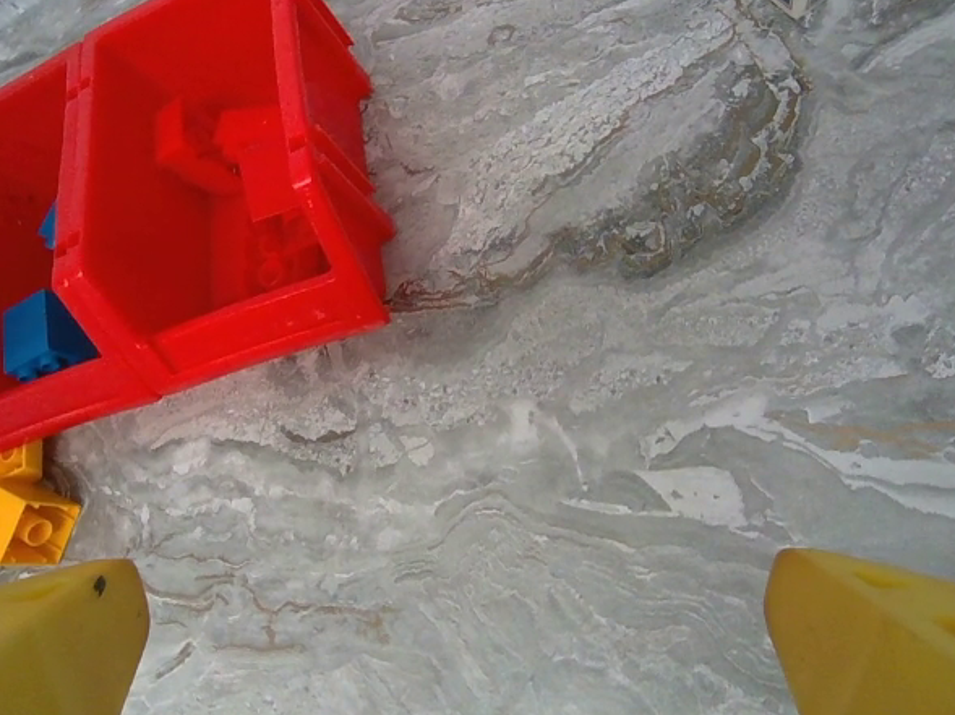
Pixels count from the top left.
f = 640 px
Along the approach direction, how far must the gripper still advance to reach the blue brick at (46, 341)?
(1) 36.3 centimeters (2) 22.7 centimeters
(2) 22.7 centimeters

The blue brick at (46, 341) sideways from the fingers: how far?
(1) 20.9 centimeters to the left (2) 20.9 centimeters to the right
(1) 20.9 centimeters to the left

